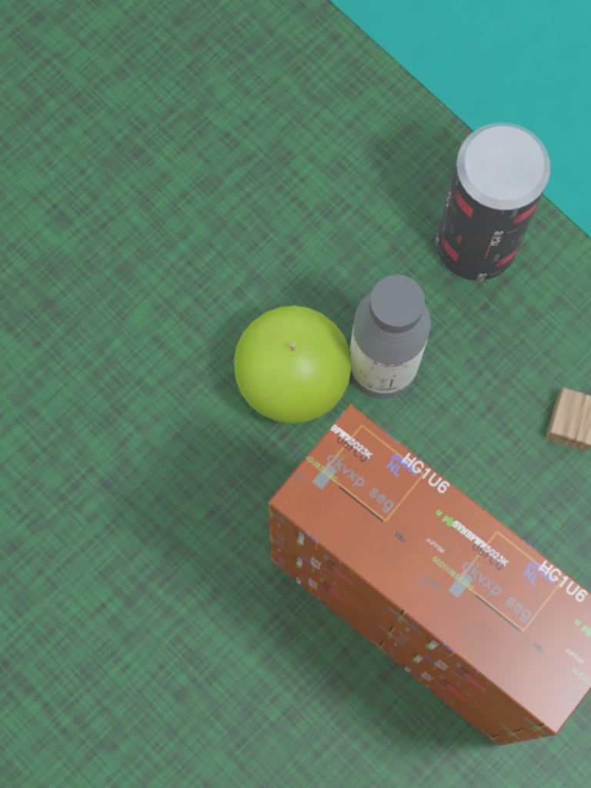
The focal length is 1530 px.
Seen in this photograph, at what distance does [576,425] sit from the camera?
3.093 ft

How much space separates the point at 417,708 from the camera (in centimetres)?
91.9

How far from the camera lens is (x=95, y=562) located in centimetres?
93.9

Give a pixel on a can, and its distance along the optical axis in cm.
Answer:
(491, 200), 85.9 cm

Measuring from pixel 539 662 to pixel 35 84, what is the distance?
0.53 metres

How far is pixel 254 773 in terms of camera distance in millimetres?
909

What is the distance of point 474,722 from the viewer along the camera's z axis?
899 mm

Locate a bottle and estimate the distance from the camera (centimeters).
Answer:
(388,337), 85.9 centimeters

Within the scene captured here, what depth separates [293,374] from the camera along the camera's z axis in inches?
35.57

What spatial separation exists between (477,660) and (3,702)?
0.33 m

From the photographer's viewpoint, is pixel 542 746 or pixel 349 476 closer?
pixel 349 476

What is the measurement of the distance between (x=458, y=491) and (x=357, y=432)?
0.06m

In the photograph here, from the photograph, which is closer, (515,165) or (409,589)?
(409,589)

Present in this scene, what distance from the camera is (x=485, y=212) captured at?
0.87 meters

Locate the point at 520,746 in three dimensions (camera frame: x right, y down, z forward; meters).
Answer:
(0.135, 0.211, 0.914)

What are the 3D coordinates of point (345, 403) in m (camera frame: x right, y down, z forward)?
(0.031, 0.006, 0.966)

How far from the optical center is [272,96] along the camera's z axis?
101.8cm

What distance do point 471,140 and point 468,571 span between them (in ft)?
0.86

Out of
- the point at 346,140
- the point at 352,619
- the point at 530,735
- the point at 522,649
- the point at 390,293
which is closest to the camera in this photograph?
the point at 522,649
